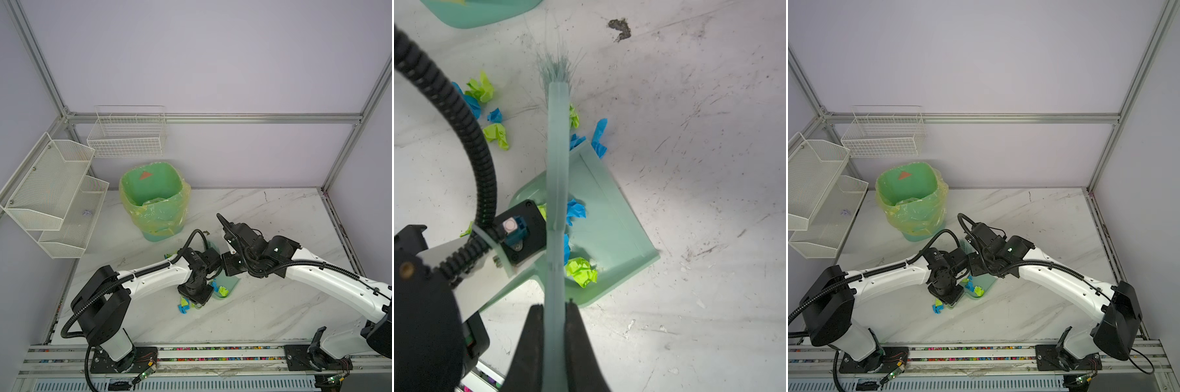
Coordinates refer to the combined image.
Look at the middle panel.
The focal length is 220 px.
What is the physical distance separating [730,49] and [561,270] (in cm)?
29.8

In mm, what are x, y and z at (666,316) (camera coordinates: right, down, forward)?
(80, 123, 262)

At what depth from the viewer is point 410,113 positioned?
294mm

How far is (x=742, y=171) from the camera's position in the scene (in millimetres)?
262

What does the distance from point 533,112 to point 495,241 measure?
0.215 meters

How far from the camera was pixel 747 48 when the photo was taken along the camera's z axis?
10.40 inches

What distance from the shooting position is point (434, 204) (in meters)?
0.286

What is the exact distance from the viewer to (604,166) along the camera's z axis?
0.270 meters

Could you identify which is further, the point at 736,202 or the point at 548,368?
the point at 736,202

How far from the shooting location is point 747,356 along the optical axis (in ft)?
0.842

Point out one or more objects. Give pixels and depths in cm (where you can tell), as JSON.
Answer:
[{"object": "dustpan", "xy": [607, 220], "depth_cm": 26.9}, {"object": "pale green brush", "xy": [557, 169]}]

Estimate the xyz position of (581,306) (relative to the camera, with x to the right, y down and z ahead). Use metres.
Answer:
(-0.013, 0.122, 0.266)

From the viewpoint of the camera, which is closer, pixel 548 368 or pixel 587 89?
pixel 548 368

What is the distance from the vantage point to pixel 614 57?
27.4 cm

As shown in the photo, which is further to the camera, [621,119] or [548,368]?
[621,119]

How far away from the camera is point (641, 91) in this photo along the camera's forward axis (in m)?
0.271

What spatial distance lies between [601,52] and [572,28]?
0.165ft

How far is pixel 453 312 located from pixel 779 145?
12.36 inches
